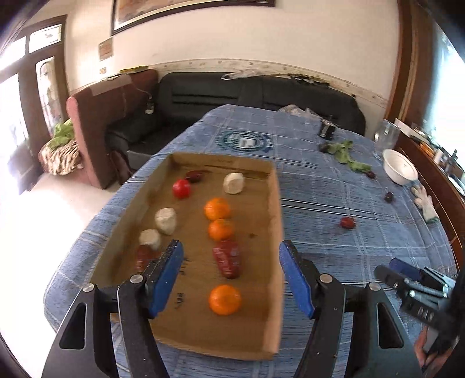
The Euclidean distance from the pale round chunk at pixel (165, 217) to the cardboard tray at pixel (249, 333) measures 176 mm.
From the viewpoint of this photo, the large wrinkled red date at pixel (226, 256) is 195 mm away.
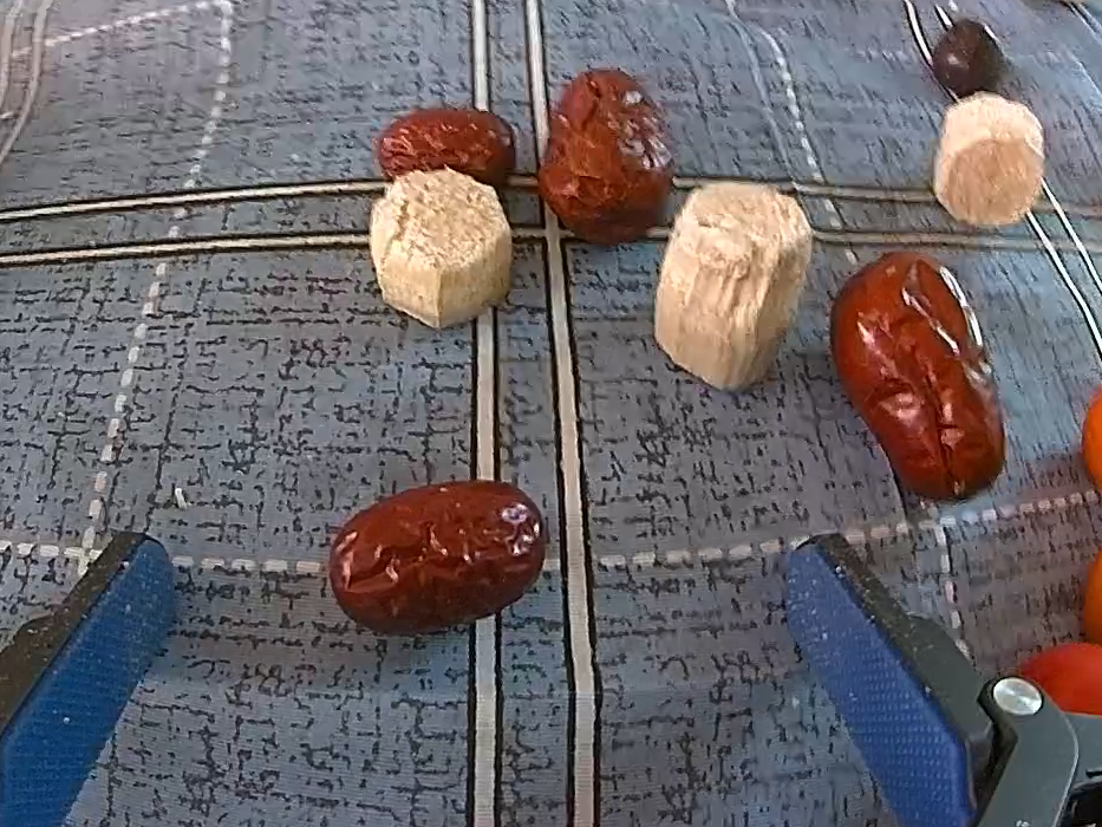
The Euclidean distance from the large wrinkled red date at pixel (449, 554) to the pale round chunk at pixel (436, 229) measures 63 mm.
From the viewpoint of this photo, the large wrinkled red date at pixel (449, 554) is 100 mm away.
